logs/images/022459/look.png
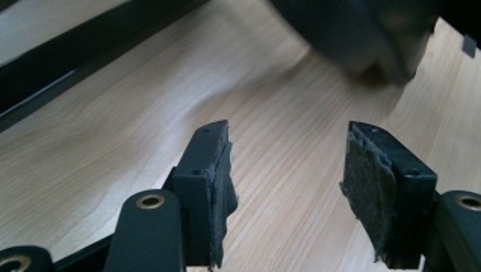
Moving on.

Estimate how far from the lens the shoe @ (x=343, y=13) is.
0.174 m
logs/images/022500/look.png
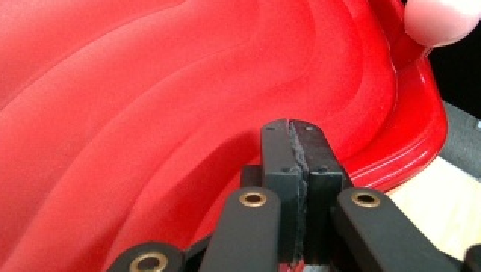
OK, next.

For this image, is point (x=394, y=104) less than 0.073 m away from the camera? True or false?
false
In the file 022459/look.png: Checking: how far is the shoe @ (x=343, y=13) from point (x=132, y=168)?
0.150 m
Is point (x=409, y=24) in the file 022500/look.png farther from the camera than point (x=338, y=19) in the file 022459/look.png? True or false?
false
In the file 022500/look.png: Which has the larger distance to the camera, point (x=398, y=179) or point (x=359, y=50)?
point (x=359, y=50)
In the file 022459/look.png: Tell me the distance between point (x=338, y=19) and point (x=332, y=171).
0.121 m
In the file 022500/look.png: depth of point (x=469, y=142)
1.446 m
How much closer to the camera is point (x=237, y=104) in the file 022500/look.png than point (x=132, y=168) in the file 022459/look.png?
0.066 m
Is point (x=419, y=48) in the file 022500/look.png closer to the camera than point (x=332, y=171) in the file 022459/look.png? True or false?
true
